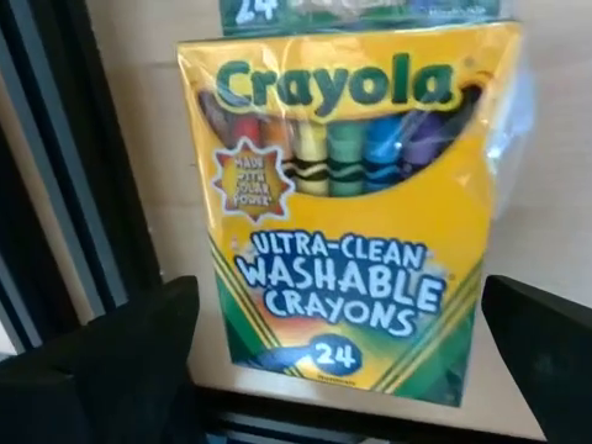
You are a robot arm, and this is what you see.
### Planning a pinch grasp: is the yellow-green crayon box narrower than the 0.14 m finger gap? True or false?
True.

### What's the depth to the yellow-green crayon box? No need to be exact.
Looks like 0.10 m.

